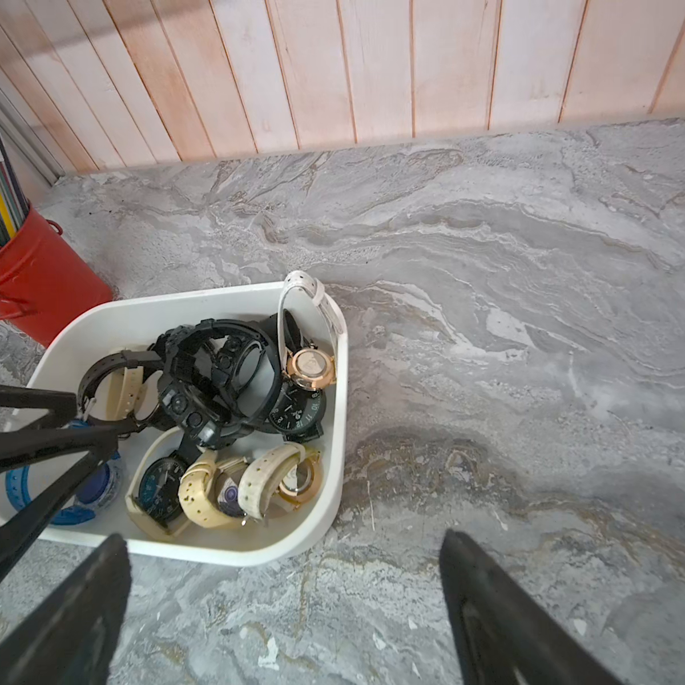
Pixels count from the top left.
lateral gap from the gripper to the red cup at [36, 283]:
Left: 23.5 centimeters.
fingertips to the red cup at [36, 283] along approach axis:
27.1 centimeters.
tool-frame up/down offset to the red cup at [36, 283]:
Down: 2.8 centimeters.
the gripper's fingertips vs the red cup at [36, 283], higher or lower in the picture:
Lower.
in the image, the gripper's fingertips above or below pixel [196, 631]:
Above.
